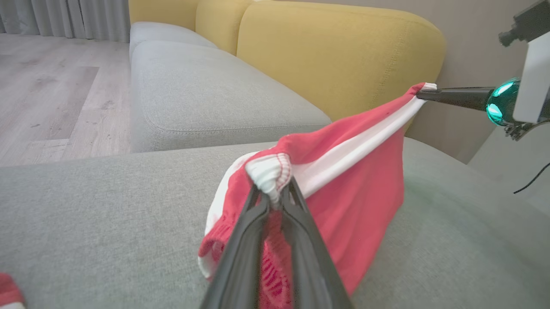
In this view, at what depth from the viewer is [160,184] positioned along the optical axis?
0.234 metres

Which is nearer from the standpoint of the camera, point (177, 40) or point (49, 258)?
point (49, 258)

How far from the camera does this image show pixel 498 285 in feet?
0.688

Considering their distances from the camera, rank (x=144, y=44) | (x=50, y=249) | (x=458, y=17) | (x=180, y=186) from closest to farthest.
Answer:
(x=50, y=249) < (x=180, y=186) < (x=458, y=17) < (x=144, y=44)

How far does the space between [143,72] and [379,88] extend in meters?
0.752

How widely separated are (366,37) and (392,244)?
24.69 inches

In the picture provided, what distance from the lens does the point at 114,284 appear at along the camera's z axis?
141 mm

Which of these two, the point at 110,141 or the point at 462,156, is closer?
the point at 462,156

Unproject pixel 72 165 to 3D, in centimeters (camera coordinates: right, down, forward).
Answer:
(-24.4, 0.2, 24.1)

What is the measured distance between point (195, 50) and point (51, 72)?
1.226 meters

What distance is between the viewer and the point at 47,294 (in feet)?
0.416

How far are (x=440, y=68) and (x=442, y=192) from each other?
0.558m

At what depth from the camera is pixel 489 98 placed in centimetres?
22.2

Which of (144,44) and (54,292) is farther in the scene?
(144,44)

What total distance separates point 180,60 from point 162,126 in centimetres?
50.2

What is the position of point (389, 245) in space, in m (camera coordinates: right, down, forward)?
(0.120, 0.086, 0.218)

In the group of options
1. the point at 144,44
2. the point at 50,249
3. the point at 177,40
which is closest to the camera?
the point at 50,249

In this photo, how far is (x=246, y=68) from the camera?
957mm

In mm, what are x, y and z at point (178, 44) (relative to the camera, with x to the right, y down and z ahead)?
(-515, -638, 1096)

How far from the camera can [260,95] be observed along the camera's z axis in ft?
2.054

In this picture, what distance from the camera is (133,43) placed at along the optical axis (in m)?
1.295

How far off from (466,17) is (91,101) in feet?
5.684

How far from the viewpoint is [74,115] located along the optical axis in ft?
3.250
